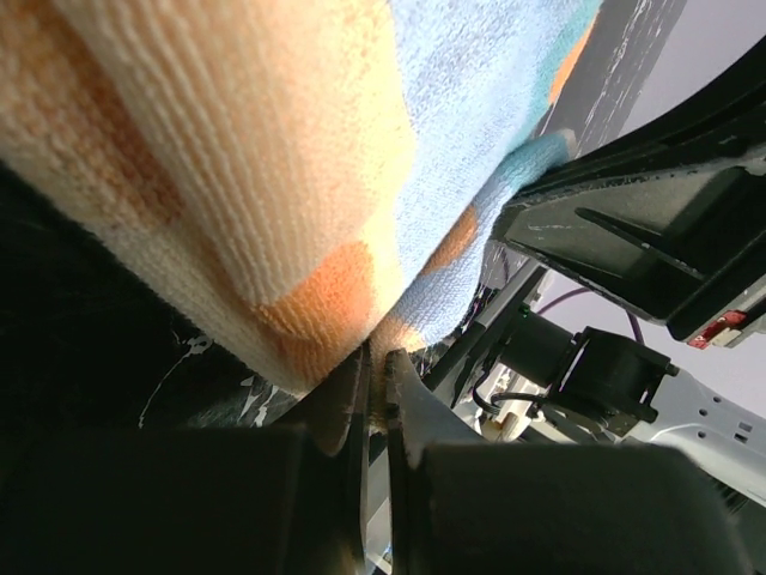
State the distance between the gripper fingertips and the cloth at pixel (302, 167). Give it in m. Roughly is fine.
0.09 m.
